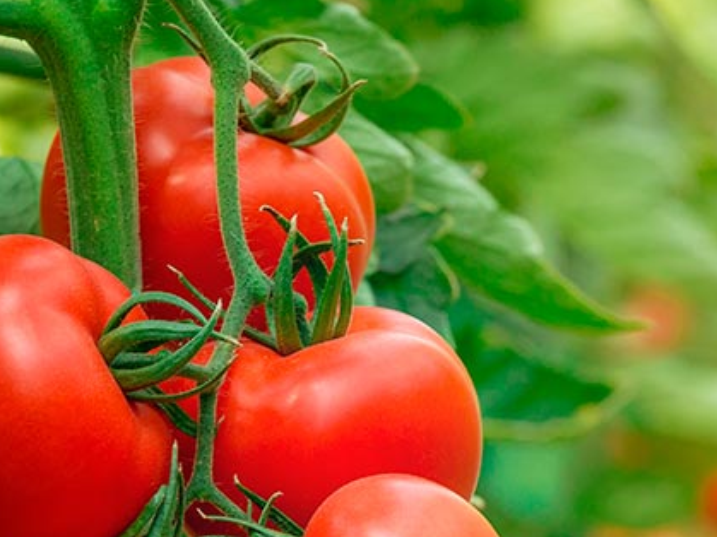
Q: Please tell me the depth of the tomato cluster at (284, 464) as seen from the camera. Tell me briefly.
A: The depth of the tomato cluster at (284, 464) is 23.2 inches.
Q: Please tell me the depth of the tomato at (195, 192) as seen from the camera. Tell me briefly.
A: The depth of the tomato at (195, 192) is 24.1 inches.
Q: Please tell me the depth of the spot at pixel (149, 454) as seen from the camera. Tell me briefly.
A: The depth of the spot at pixel (149, 454) is 22.9 inches.
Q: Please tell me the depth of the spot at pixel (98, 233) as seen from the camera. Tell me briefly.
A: The depth of the spot at pixel (98, 233) is 23.7 inches.
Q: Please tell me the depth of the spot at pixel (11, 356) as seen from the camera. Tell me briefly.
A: The depth of the spot at pixel (11, 356) is 22.3 inches.
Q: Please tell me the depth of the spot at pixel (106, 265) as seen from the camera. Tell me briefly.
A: The depth of the spot at pixel (106, 265) is 23.7 inches.
